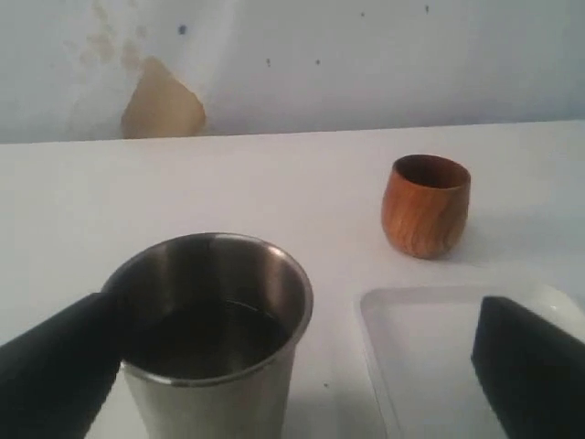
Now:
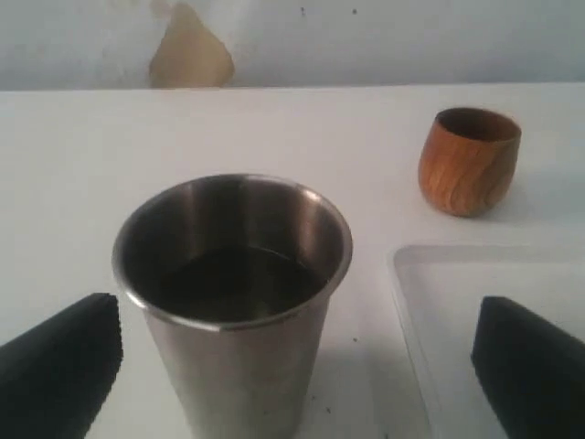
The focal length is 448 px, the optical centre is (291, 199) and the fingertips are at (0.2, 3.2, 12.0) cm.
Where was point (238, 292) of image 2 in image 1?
[213, 346]
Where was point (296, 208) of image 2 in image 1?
[262, 263]
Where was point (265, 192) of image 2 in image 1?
[233, 250]
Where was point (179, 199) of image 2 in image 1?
[154, 260]
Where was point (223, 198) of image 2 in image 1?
[195, 256]
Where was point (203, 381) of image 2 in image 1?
[181, 436]
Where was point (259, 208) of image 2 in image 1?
[228, 264]
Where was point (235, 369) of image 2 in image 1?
[210, 422]
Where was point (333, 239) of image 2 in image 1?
[296, 292]
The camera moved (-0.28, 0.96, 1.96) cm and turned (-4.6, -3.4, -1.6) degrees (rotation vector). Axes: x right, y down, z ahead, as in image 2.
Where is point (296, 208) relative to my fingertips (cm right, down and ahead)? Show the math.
In image 1: (262, 263)
Lens distortion: small
Corrected for the turn = (262, 263) rotated by (4.6, 3.4, 1.6) degrees = (288, 226)
Shift in y = 226 - 208 = 18 px
Pixels from centre = 226 - 199 = 27 px
Depth = (focal length × move down - pixels from centre × move ahead) / shift = (448 × 0.96 - 27 × 1.96) / 18 = (430.08 - 52.92) / 18 = 377.16 / 18 = 21.0 cm
Right of the camera = (x - centre x) × depth / focal length = (296 - 291) × 21.0 / 448 = 0.2 cm
Down from the camera = (y - centre y) × depth / focal length = (208 - 199) × 21.0 / 448 = 0.4 cm
From the fingertips = (right, down, depth) - fingertips = (0.2, 0.4, 21.0) - (0.2, 3.2, 12.0) = (0.0, -2.8, 9.0) cm
Between the fingers? no
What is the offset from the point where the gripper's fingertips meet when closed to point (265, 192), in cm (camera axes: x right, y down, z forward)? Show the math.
In image 1: (233, 250)
Lens distortion: small
Corrected for the turn = (233, 250) rotated by (4.6, 3.4, 1.6) degrees = (259, 212)
Shift in y = 212 - 192 = 20 px
Pixels from centre = 212 - 199 = 13 px
Depth = (focal length × move down - pixels from centre × move ahead) / shift = (448 × 0.96 - 13 × 1.96) / 20 = (430.08 - 25.48) / 20 = 404.6 / 20 = 20.2 cm
Right of the camera = (x - centre x) × depth / focal length = (265 - 291) × 20.2 / 448 = -1.2 cm
Down from the camera = (y - centre y) × depth / focal length = (192 - 199) × 20.2 / 448 = -0.3 cm
From the fingertips = (right, down, depth) - fingertips = (-1.2, -0.3, 20.2) - (0.2, 3.2, 12.0) = (-1.4, -3.5, 8.2) cm
Between the fingers? no
